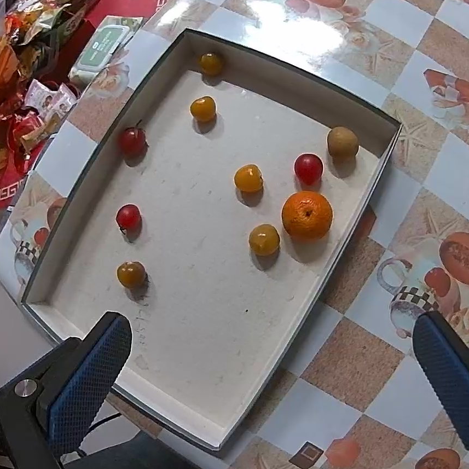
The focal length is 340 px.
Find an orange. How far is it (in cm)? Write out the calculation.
Pixel: (307, 214)
Edge pixels: (281, 215), (332, 215)
Apparent span = 332 - 281 = 51 px
Actual span ~ 3.7 cm
Depth = focal length * actual span / apparent span = 340 * 3.7 / 51 = 24.7 cm
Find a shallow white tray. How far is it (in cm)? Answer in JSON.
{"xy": [216, 316], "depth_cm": 25.5}
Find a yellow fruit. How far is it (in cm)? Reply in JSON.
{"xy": [247, 178], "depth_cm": 25.3}
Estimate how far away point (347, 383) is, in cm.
24.9
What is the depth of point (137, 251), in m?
0.265
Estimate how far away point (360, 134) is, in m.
0.275
